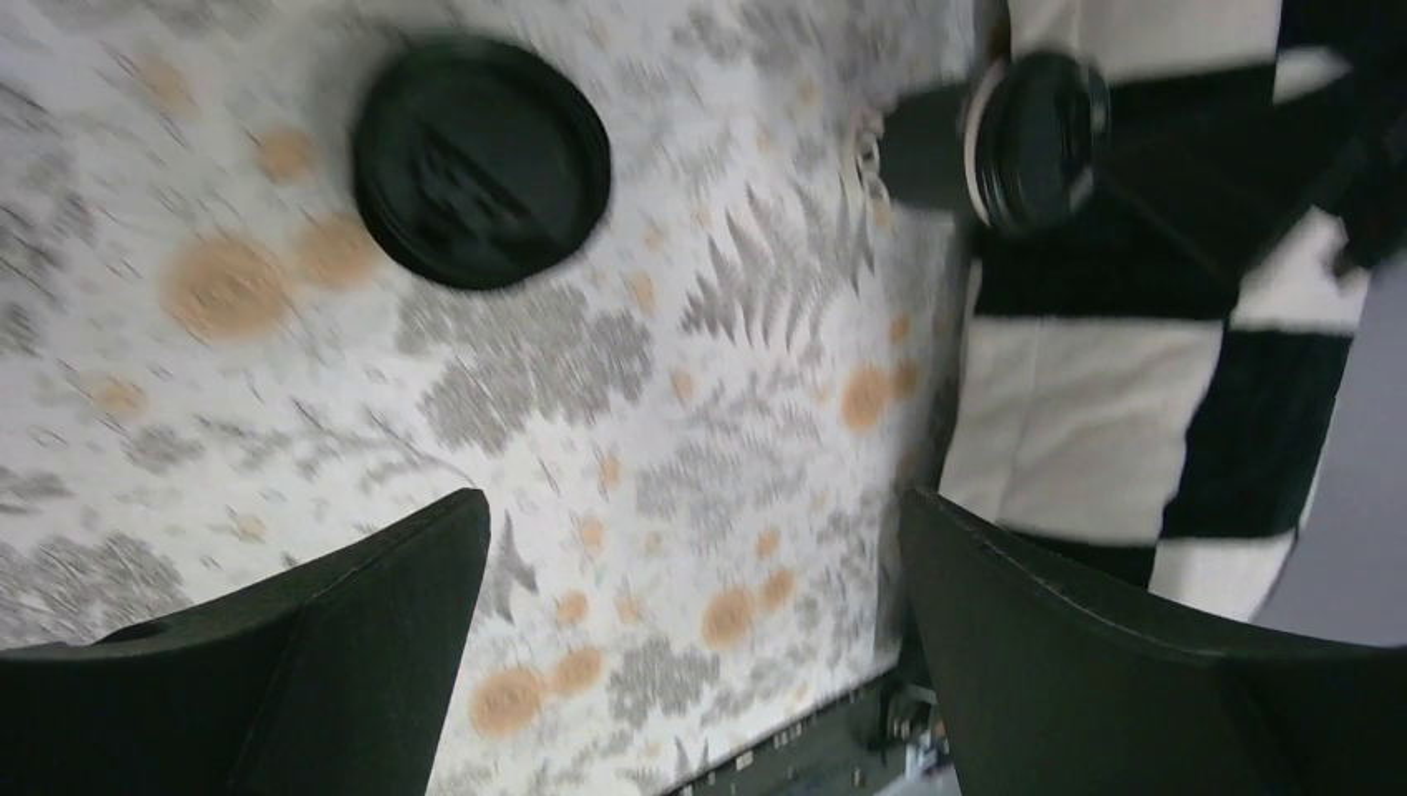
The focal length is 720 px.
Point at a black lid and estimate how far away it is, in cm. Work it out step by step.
Location: (481, 145)
Endpoints: (354, 163), (609, 163)
Size in the image = 609 − 354 = 255 px
Physical size ≈ 9.4 cm
Distance from the camera = focal length × physical size ÷ size in the image = 720 × 9.4 ÷ 255 = 26.5 cm
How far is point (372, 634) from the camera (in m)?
0.10
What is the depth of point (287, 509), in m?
0.29
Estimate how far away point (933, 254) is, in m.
0.50
